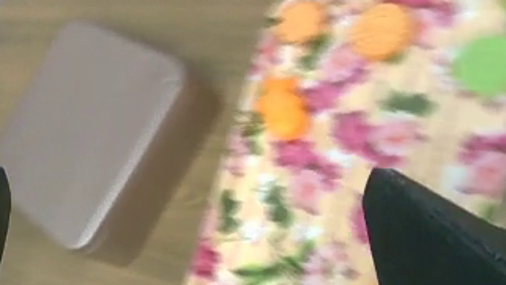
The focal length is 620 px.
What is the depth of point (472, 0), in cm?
48.2
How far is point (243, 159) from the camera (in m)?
0.54
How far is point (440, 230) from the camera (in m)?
0.11
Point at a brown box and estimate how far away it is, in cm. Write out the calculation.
Pixel: (96, 145)
Opposite edges: (47, 231), (151, 50)
Apparent size = √((151 - 47)² + (231 - 50)²) = 209 px
Real size ≈ 19.9 cm
Distance from the camera = focal length × real size / apparent size = 620 × 19.9 / 209 = 59.0 cm
